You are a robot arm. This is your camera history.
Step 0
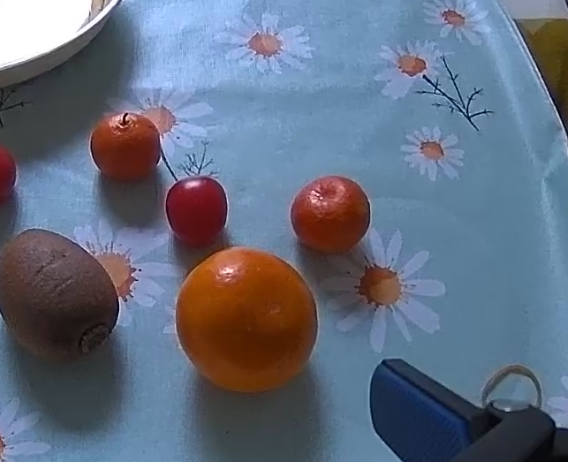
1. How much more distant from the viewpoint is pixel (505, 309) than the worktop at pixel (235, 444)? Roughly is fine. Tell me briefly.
By about 60mm.
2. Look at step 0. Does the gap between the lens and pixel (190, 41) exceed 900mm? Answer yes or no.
no
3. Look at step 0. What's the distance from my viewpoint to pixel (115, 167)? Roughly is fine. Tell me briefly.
Roughly 333mm from the viewpoint.
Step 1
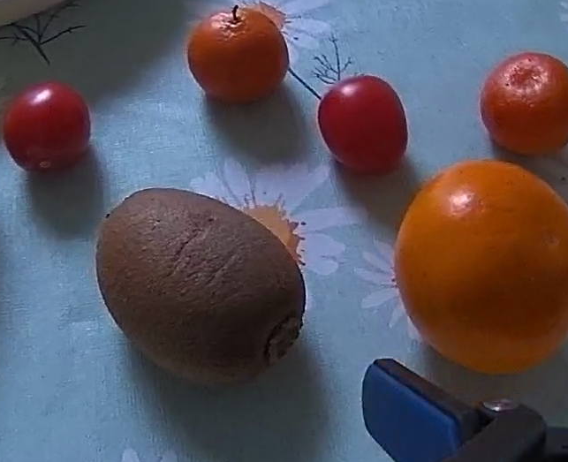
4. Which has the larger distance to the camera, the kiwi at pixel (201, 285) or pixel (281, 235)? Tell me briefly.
Farther: pixel (281, 235)
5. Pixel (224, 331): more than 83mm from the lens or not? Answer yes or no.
yes
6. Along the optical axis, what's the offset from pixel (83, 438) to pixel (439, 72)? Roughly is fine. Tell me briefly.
Roughly 78mm.
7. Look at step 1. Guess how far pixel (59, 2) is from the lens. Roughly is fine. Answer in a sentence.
Its depth is about 260mm.
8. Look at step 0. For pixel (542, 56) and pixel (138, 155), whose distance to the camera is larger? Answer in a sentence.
Pixel (542, 56) lies farther out.
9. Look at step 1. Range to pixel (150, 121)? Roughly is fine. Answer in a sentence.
It's about 243mm away.
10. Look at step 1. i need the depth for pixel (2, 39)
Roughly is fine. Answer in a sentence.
The depth is 261mm.
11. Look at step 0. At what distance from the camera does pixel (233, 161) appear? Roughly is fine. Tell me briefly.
Roughly 365mm from the viewpoint.
